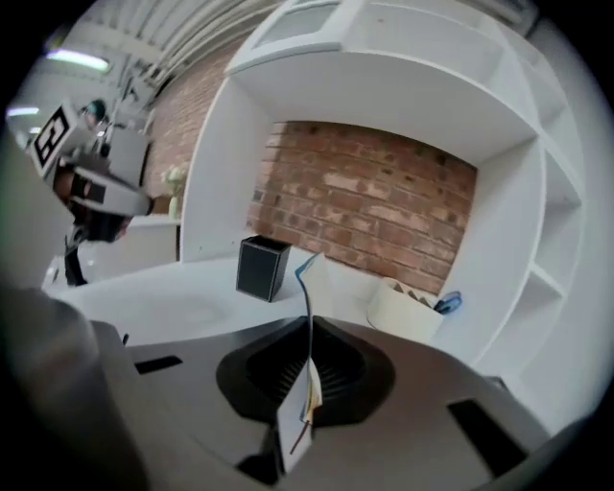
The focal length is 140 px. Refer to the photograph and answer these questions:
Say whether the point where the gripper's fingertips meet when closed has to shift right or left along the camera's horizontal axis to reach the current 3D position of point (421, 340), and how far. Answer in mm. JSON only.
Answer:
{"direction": "right", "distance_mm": 272}

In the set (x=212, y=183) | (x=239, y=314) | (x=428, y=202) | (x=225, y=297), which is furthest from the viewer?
(x=428, y=202)

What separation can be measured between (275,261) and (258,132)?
43.5 centimetres

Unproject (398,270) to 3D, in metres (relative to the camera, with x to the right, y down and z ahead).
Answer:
(0.290, 0.082, 0.429)

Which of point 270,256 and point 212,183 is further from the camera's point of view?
point 212,183

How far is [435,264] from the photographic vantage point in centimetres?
38.5

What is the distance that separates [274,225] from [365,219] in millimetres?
333

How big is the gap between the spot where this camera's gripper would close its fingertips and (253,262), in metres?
0.201

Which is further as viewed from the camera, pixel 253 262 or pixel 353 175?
pixel 353 175

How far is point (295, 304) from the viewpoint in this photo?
31.2 centimetres

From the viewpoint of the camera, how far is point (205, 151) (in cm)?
27.2

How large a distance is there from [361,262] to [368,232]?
0.102m

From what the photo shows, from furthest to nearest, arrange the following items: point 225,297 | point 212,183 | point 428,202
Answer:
point 428,202, point 212,183, point 225,297

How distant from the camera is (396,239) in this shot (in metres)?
0.419

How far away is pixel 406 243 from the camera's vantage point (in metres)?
0.410

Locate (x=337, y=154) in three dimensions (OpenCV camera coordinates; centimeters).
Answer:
(9.2, -30.9, 43.9)

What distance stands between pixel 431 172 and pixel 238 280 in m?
0.622

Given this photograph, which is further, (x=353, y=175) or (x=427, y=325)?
(x=353, y=175)

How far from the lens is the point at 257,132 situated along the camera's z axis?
38.9 cm

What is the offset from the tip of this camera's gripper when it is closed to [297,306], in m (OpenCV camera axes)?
(-0.020, 0.082, 0.201)

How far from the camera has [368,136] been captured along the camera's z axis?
395 mm

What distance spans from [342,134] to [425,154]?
286mm

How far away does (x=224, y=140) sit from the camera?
0.987 ft

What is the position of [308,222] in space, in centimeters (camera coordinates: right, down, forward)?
(-0.6, -8.5, 50.8)

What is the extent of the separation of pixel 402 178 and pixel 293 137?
1.379 ft

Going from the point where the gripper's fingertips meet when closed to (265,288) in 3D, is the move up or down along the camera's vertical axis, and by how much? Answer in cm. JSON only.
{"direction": "down", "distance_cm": 3.4}

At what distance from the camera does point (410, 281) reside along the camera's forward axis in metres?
0.419
